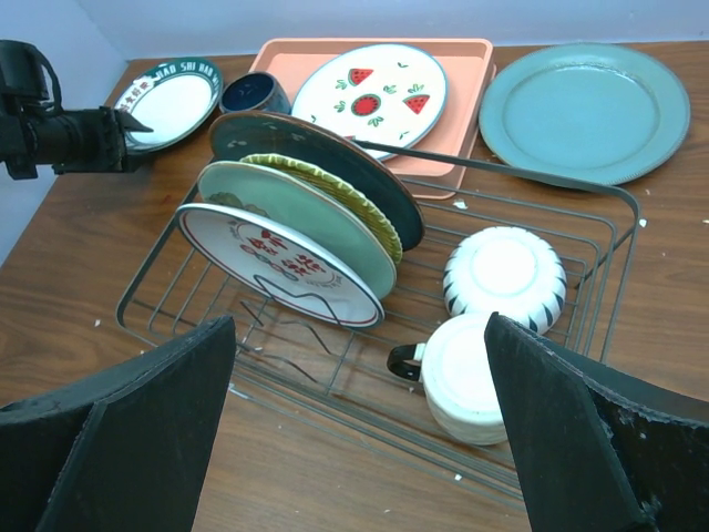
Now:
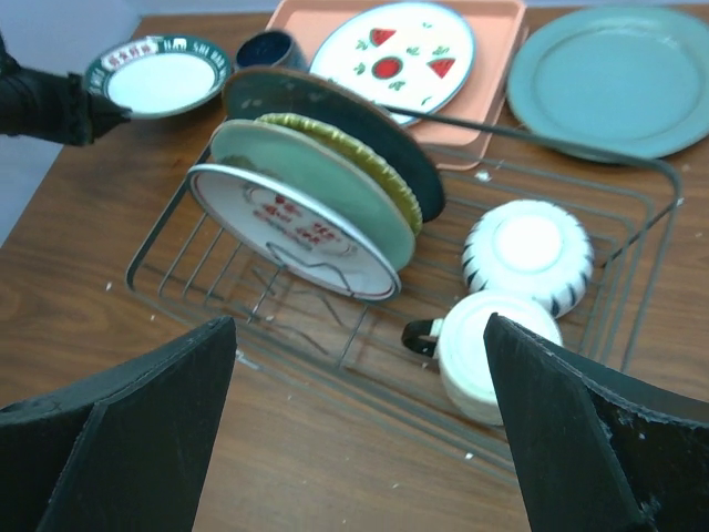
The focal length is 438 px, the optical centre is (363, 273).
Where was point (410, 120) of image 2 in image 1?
[388, 154]
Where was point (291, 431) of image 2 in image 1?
[282, 461]
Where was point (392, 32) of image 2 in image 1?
[370, 72]
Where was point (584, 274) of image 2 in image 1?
[558, 295]
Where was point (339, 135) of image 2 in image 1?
[320, 172]
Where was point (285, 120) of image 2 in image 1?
[269, 159]
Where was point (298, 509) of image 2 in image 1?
out of view
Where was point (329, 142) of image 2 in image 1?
[311, 178]
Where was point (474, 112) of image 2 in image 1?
[449, 145]
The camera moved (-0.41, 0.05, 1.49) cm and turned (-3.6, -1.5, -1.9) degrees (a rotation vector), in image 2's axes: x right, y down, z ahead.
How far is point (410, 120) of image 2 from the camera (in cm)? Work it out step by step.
Same point in image 1: (388, 154)
Lens distortion: small
Without the rotation = (388, 154) rotated by (3.6, 1.5, 1.9) degrees = (405, 125)
Shift in x = 405 - 410 = -5 px, too small to triangulate
Depth by eye ≈ 48.0 cm
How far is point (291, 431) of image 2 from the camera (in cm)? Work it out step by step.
Same point in image 1: (282, 461)
Lens distortion: small
Without the rotation = (282, 461) rotated by (3.6, 1.5, 1.9) degrees = (290, 426)
Shift in y = 426 - 431 = -5 px, too small to triangulate
Depth by eye ≈ 41.6 cm
